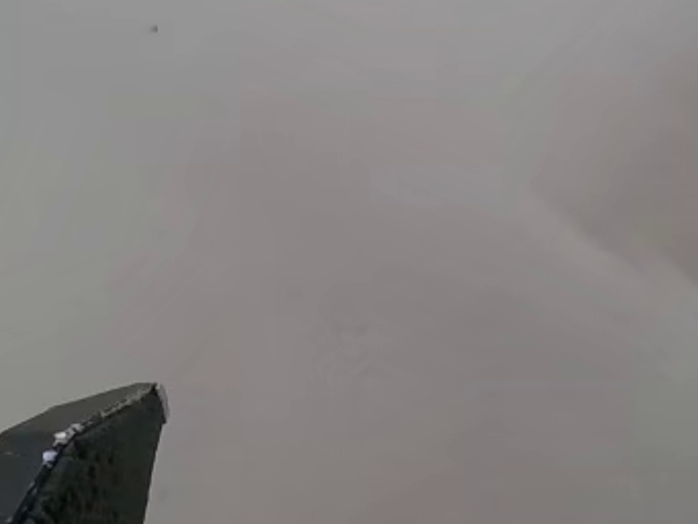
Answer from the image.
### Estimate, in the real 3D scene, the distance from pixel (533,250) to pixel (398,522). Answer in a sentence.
distance from pixel (533,250) to pixel (398,522) is roughly 0.073 m

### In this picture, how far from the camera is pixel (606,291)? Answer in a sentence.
As far as I can tell, pixel (606,291) is 0.176 m from the camera.

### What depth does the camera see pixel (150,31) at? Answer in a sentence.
Looking through the camera, pixel (150,31) is about 0.204 m away.

